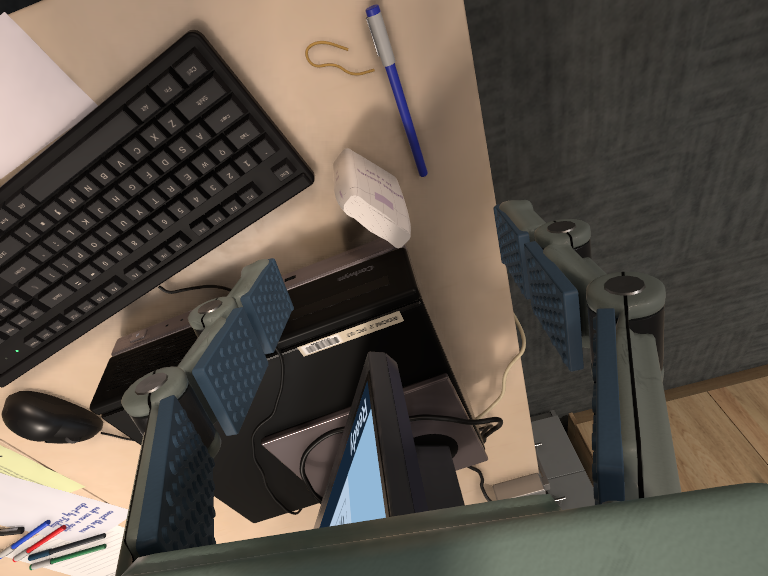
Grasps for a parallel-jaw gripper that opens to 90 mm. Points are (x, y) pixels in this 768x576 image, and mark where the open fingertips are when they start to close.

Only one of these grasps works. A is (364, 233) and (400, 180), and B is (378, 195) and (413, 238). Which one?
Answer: A

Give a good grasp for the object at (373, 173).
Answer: [[328, 174], [413, 227]]

